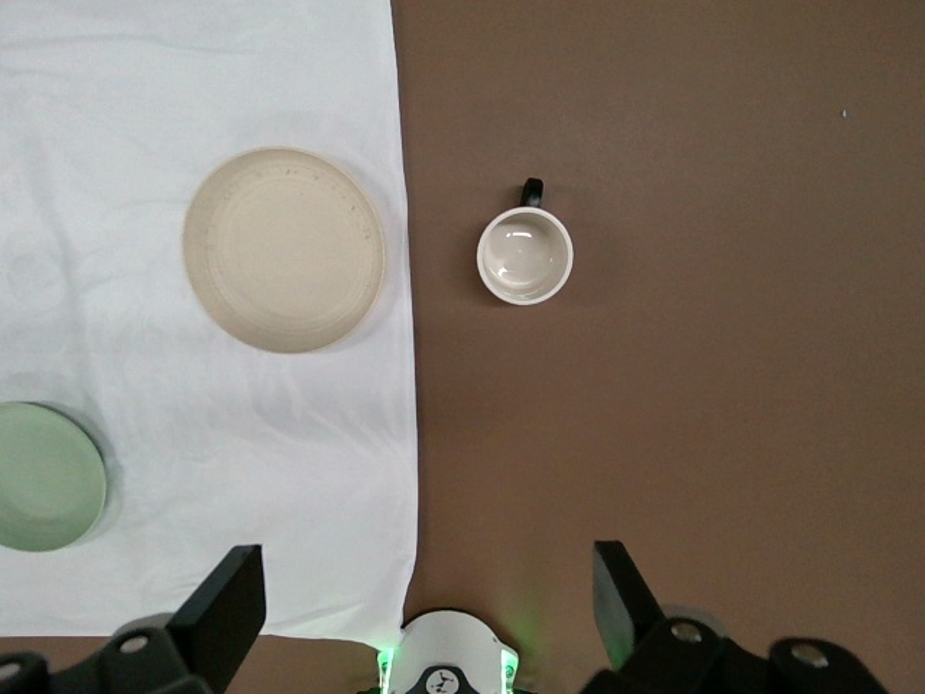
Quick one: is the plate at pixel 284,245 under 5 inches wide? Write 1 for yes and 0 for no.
0

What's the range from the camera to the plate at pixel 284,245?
25.1 inches

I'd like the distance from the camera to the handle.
23.5 inches

